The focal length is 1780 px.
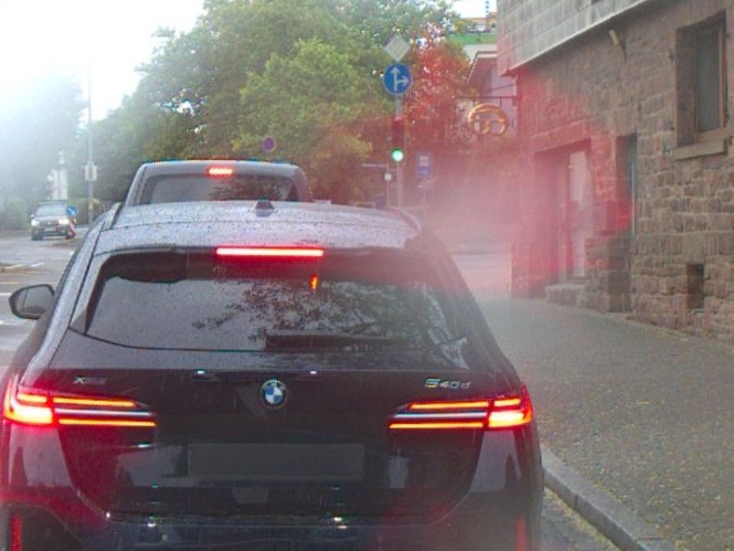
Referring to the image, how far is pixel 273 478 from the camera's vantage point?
17.3 feet

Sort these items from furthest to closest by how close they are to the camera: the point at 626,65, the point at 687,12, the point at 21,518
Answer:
1. the point at 626,65
2. the point at 687,12
3. the point at 21,518

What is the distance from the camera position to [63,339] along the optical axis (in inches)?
209

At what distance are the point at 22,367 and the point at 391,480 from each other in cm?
114

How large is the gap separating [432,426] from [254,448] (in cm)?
54

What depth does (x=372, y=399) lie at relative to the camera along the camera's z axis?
17.4ft

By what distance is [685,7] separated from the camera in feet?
62.3

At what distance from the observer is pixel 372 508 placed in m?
5.31

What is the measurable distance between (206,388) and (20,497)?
24.9 inches

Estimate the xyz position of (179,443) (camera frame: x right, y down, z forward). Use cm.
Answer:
(-56, 47, 528)

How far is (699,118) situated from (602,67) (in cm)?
336

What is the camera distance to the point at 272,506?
526cm

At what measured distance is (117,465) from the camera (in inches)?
208

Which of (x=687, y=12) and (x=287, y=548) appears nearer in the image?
(x=287, y=548)

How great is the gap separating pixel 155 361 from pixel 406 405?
0.77 m

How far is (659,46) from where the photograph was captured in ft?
65.7

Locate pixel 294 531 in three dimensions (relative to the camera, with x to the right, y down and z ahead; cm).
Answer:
(-21, 71, 525)

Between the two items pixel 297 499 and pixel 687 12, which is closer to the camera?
pixel 297 499

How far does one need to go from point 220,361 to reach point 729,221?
1320 cm

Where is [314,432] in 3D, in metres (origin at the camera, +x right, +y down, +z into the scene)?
(-0.16, 0.44, 5.30)

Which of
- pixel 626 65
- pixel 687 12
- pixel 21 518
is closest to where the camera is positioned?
pixel 21 518

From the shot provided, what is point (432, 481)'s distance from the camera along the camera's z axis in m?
5.32
